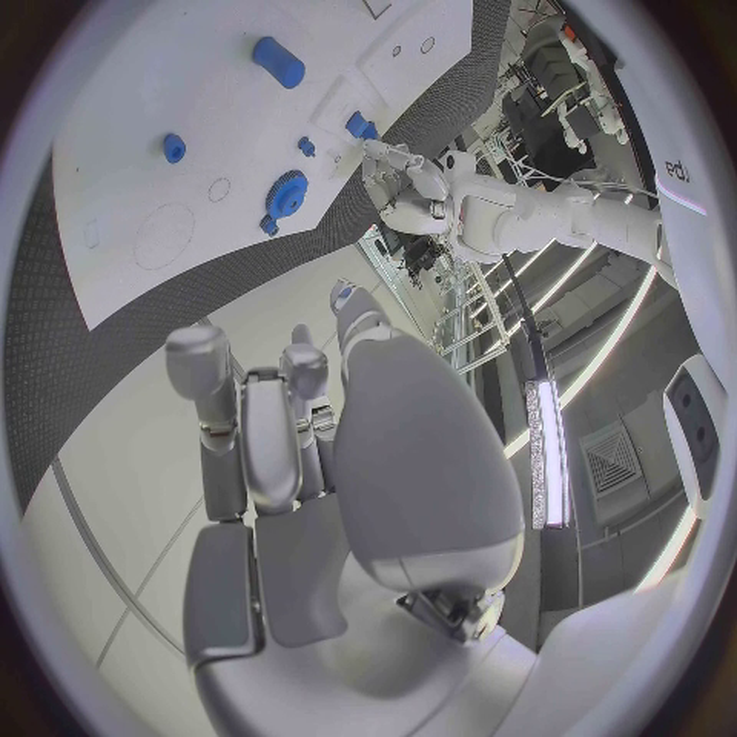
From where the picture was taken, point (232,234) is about 21.4 centimeters away.
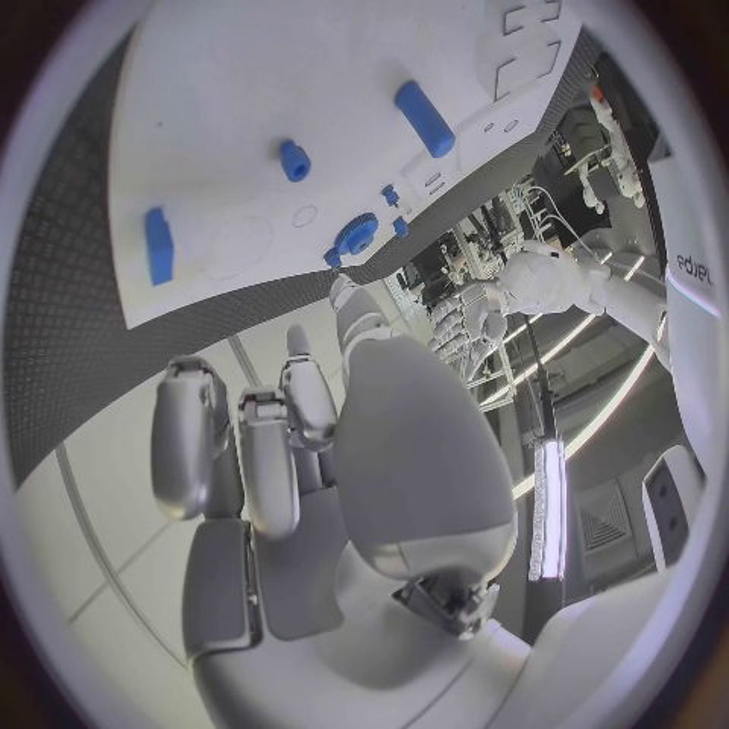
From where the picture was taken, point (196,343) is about 22.6 centimeters away.
